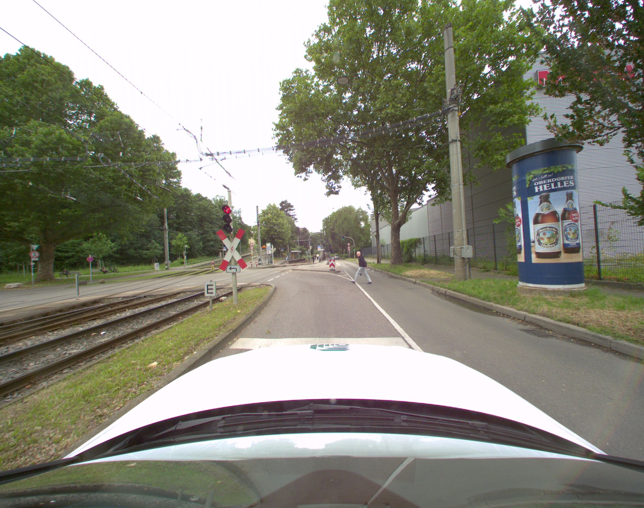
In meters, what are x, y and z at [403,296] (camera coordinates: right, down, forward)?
(2.81, 1.57, 8.84)

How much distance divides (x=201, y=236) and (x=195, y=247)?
16.9ft

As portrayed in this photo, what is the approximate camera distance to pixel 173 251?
52.3m

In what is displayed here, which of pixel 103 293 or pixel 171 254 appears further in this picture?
pixel 171 254

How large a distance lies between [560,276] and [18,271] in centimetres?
6190

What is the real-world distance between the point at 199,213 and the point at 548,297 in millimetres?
72301

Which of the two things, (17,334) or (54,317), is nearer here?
(17,334)

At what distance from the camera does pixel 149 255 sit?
46759 mm

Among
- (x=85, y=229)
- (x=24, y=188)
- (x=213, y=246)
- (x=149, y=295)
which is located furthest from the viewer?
(x=213, y=246)

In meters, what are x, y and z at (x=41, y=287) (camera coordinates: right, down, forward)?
(-25.59, 3.11, 21.61)

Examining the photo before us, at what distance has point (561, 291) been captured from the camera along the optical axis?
6312 millimetres

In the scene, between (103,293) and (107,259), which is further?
(107,259)

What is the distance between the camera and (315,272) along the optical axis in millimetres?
21489

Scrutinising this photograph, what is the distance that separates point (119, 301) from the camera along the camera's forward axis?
10503mm

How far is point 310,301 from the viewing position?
7989 mm

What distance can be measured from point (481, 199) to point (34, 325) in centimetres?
2453

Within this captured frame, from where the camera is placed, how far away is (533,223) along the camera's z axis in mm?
6699

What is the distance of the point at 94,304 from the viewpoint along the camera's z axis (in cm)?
1081

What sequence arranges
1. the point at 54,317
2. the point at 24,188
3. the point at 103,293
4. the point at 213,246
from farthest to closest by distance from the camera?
the point at 213,246, the point at 24,188, the point at 103,293, the point at 54,317

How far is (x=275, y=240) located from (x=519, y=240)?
54133 millimetres

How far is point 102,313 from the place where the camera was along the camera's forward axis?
8.12 m

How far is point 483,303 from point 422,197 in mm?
13324

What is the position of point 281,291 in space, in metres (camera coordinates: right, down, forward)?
(-1.88, 1.62, 10.04)
